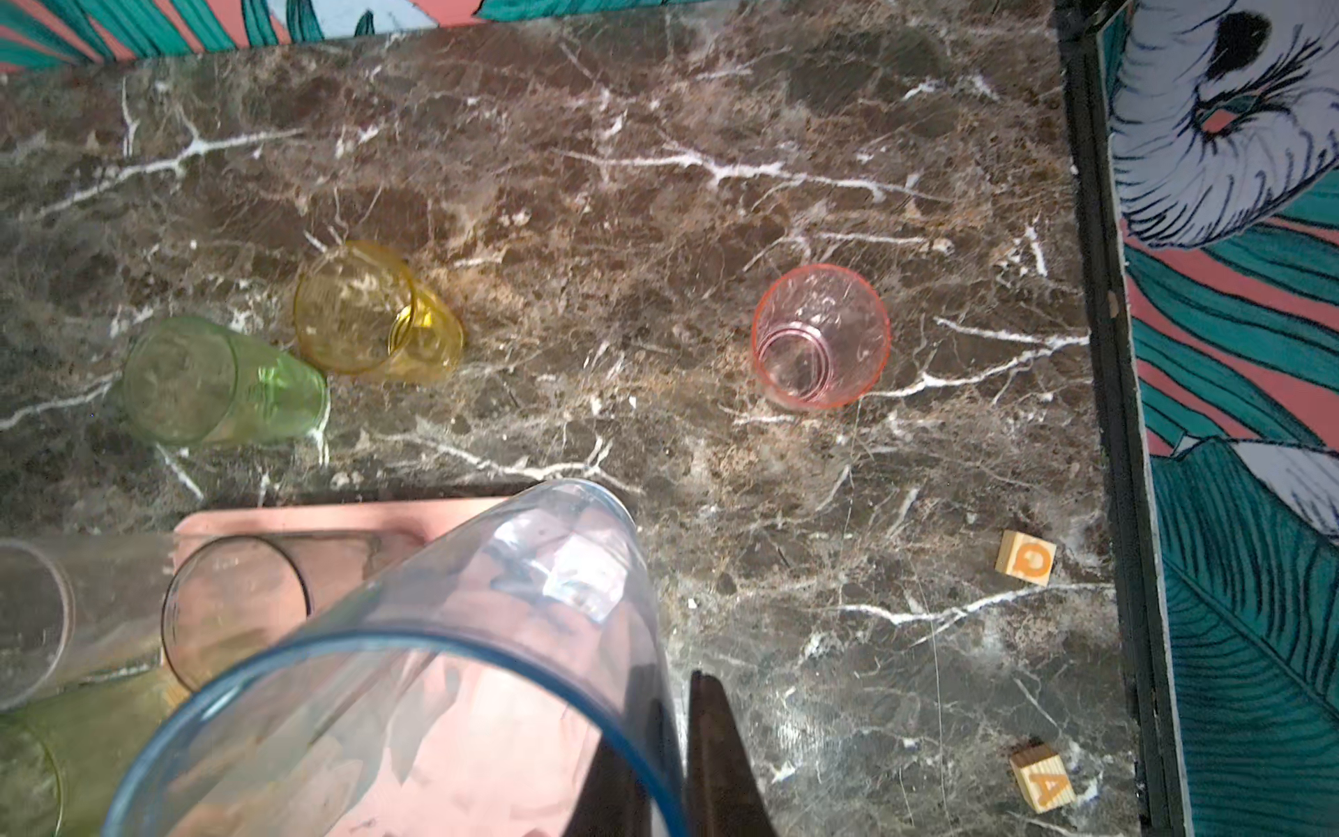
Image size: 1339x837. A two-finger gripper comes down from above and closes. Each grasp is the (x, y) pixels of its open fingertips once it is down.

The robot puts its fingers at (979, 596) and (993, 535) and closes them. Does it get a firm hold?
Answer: No

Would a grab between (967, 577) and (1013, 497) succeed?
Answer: No

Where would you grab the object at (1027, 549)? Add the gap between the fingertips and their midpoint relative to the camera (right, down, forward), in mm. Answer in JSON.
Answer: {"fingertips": [[986, 545], [1054, 568]], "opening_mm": 50, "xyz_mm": [268, 87, 354]}

